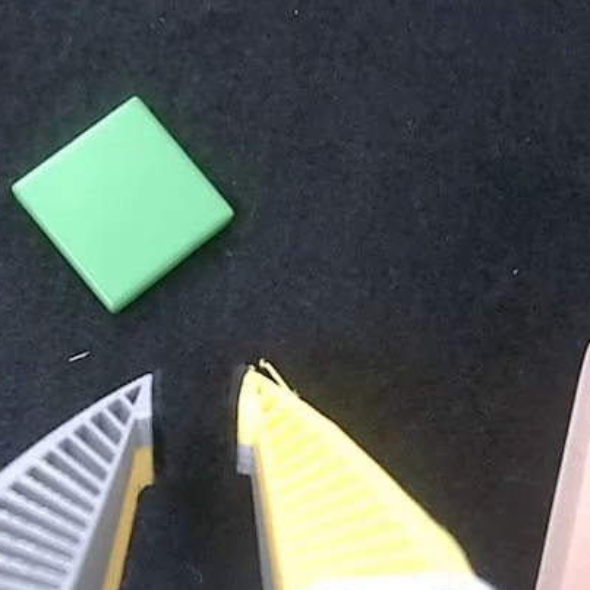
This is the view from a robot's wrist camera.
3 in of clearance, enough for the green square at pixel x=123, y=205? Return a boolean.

true

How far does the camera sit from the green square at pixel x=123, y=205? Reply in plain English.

From the lens, the green square at pixel x=123, y=205 is about 140 mm away.

